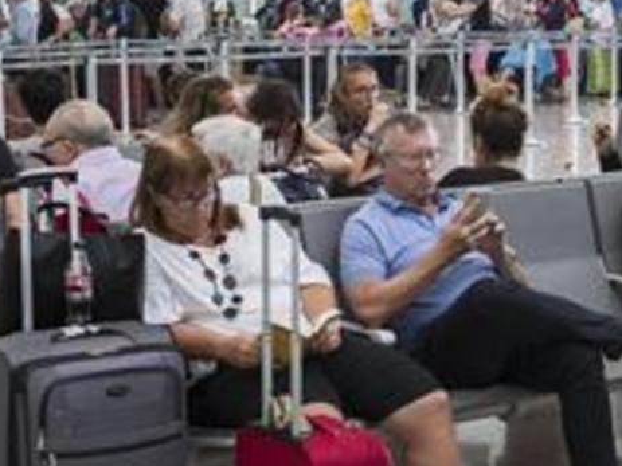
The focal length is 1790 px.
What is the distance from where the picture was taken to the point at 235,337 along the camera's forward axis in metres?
4.77

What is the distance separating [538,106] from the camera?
72.7 feet

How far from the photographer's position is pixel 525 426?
6.50m

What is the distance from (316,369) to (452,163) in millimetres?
10752

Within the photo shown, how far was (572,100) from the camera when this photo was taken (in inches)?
661

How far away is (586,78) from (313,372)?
19.8 m

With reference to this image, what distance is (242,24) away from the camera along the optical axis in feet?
74.8

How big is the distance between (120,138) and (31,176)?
454 cm

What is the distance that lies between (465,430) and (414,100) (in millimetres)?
9842

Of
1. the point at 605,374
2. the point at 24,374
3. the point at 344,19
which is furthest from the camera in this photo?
the point at 344,19

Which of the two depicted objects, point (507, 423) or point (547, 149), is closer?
point (507, 423)

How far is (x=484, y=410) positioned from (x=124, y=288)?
109cm

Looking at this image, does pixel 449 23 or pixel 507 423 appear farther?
pixel 449 23

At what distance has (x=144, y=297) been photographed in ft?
16.0

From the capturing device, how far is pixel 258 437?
435cm

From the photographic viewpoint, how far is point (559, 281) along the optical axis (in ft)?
19.8

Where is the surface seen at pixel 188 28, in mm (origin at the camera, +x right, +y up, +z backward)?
(-1358, 2272, -19979)

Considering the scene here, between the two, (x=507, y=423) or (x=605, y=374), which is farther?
(x=507, y=423)

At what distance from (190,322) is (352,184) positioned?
2.32 meters

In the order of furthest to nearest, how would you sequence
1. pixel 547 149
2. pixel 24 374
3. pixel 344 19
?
1. pixel 344 19
2. pixel 547 149
3. pixel 24 374

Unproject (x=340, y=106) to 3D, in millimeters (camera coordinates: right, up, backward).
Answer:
(134, 573, -8123)

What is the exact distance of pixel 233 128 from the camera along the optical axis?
6.14 m

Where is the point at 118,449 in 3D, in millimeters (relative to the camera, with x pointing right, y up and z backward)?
(-471, -531, -4419)
